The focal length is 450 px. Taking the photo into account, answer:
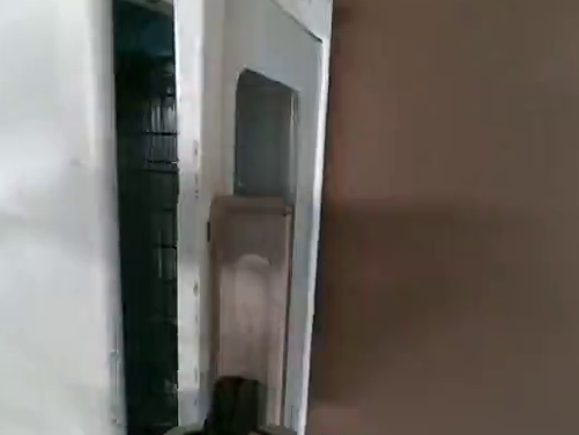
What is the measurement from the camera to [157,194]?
0.201 meters

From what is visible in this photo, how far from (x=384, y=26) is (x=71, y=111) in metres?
0.203

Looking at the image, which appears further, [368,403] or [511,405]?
[368,403]

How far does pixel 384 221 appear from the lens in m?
0.297

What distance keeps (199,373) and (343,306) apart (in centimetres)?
18.6

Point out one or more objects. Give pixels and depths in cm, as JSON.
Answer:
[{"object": "silver door handle", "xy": [251, 299], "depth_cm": 15.7}]

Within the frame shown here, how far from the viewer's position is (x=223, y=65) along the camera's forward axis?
158 millimetres

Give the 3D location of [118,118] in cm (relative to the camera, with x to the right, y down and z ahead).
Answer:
(-7.2, -4.1, 18.6)

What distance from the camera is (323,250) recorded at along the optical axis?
1.049 ft

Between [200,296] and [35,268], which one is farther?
[35,268]

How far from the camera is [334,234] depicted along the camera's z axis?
314 mm

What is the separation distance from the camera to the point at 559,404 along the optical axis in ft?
0.849

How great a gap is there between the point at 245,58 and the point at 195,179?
0.064 m

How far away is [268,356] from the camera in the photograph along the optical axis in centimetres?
16.0

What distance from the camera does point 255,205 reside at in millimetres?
155

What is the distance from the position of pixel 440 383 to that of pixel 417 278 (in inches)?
2.79

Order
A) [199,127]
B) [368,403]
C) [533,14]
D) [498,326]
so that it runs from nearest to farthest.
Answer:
[199,127] → [533,14] → [498,326] → [368,403]

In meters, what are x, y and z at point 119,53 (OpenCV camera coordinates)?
(-0.068, -0.065, 0.179)
